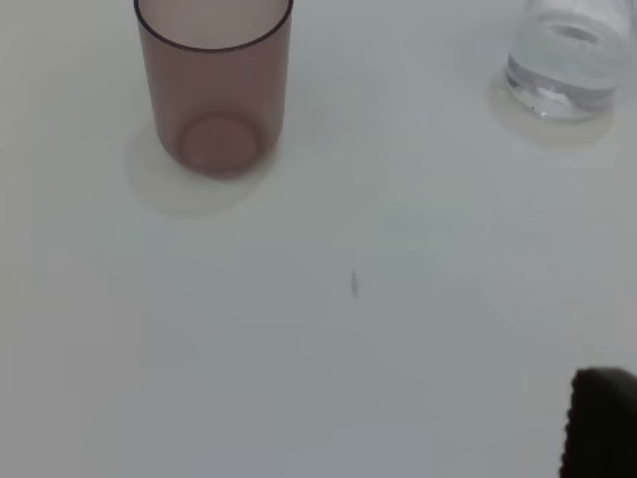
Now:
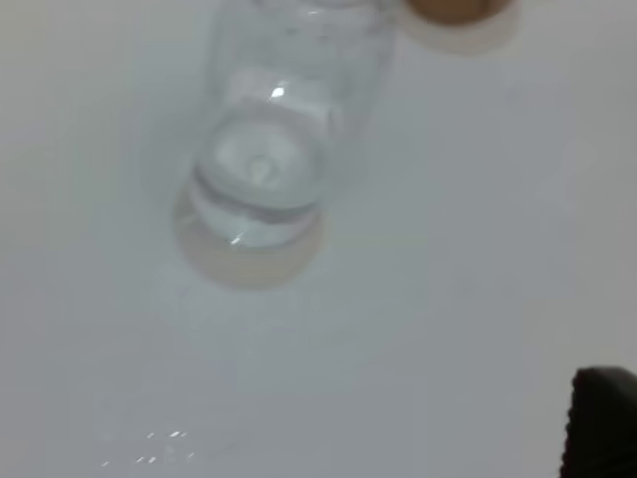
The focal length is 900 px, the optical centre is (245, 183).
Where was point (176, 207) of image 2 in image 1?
[498, 85]
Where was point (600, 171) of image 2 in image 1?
out of view
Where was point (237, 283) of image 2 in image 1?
[539, 137]
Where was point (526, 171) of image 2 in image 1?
out of view
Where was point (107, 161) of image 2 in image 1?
[450, 50]
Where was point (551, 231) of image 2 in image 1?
out of view
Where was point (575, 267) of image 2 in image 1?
out of view
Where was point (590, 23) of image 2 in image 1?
out of view
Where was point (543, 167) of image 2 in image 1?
out of view
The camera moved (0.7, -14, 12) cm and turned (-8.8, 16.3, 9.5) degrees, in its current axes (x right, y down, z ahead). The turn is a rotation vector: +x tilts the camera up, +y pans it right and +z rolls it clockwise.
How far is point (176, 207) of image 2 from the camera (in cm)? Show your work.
Same point in image 1: (498, 85)
Lens distortion: small
Corrected for the turn = (498, 85) rotated by (8.8, -16.3, -9.5) degrees = (209, -72)
Shift in y = -72 − 207 = -279 px
Pixels from centre = -72 − 183 = -255 px
Depth = (focal length × move down − pixels from centre × move ahead) ÷ shift = (900 × (-14) − (-255) × 12) ÷ (-279) = (-12600 − (-3060)) ÷ (-279) = -9540 ÷ (-279) = 34.2 cm
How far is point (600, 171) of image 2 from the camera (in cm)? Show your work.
Same point in image 1: out of view, so can't triangulate
Depth by eye ≈ 37.5 cm
